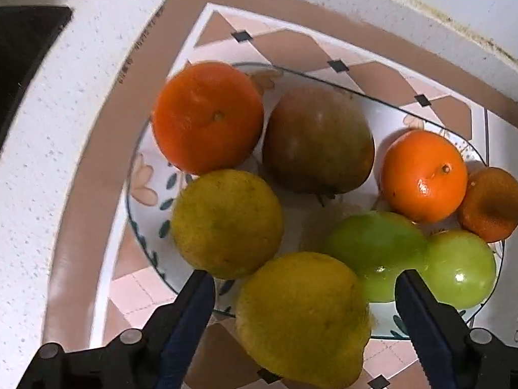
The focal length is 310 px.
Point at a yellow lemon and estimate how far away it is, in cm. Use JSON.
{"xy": [304, 320], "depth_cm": 11.4}
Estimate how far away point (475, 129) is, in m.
0.270
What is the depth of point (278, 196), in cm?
20.1
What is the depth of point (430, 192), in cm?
18.1
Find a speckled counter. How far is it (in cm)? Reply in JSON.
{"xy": [49, 151], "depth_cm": 17.2}
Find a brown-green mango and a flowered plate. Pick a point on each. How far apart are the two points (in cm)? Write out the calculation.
Brown-green mango: at (319, 141), depth ~ 15.1 cm
Flowered plate: at (145, 181), depth ~ 16.6 cm
Offset in the image plane ~ 10.3 cm
Depth offset = 16.6 - 15.1 = 1.5 cm
Straight-line distance = sqrt(offset in the image plane**2 + depth offset**2) = sqrt(10.3**2 + 1.5**2) = 10.4 cm
